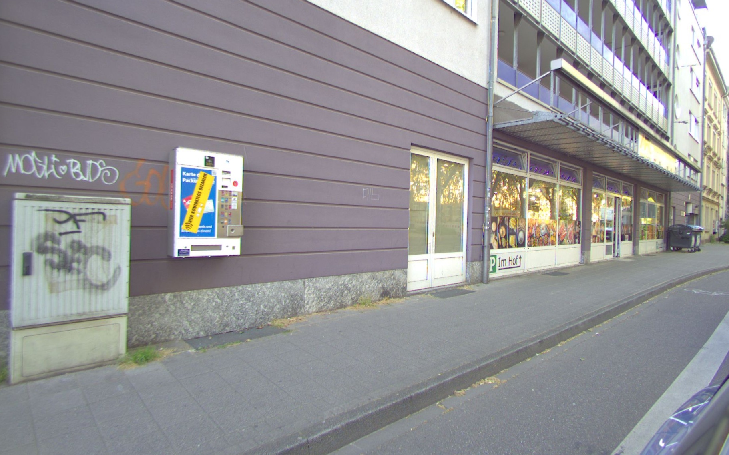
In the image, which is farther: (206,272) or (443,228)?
(443,228)

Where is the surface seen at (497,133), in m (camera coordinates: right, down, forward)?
(2.85, -1.93, 8.47)

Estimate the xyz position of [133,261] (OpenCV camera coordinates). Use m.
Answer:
(-2.19, 0.31, 3.77)

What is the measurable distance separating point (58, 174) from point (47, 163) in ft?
0.38

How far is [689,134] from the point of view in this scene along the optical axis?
24.9 meters

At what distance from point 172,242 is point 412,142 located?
13.7ft

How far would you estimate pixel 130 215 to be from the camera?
148 inches

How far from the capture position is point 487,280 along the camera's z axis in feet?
26.7

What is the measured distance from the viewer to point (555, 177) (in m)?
10.9

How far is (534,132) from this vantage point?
29.3 feet

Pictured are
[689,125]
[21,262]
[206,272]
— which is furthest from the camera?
[689,125]

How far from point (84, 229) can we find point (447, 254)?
5811 mm

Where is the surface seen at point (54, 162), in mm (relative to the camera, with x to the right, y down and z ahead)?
(-2611, -527, 3336)

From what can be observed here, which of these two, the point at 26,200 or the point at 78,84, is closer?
the point at 26,200

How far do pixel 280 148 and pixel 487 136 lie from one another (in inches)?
193

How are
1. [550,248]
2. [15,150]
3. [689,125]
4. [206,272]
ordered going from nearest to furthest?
[15,150], [206,272], [550,248], [689,125]

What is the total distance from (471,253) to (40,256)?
6.76 m

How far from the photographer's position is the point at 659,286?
29.3ft

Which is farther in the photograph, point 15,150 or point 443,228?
point 443,228

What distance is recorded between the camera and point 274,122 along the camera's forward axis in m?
4.76

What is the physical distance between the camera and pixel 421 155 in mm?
6981

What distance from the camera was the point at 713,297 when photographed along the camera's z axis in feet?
27.1

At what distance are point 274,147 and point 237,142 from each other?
0.49m
